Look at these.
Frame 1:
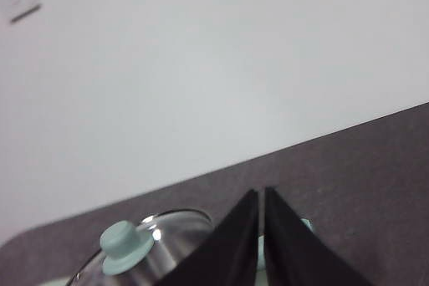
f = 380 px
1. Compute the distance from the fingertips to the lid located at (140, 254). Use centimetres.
approx. 25.6 cm
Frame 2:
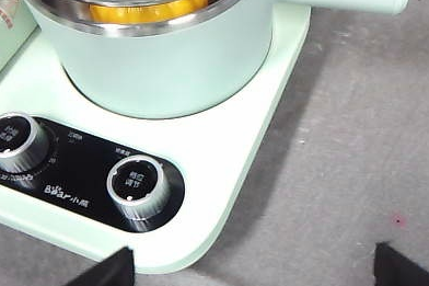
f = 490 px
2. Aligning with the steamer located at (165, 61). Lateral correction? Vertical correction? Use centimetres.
left 4.9 cm; up 1.4 cm
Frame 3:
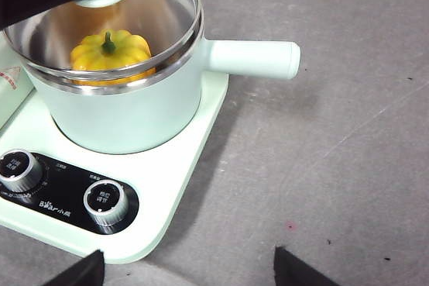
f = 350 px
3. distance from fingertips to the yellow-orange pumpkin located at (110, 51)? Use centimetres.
approx. 25.4 cm
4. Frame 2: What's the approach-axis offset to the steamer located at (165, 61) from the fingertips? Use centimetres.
approx. 17.3 cm
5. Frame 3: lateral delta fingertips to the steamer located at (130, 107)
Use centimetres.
left 4.5 cm
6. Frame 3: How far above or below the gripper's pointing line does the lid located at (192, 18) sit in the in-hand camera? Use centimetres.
up 8.9 cm
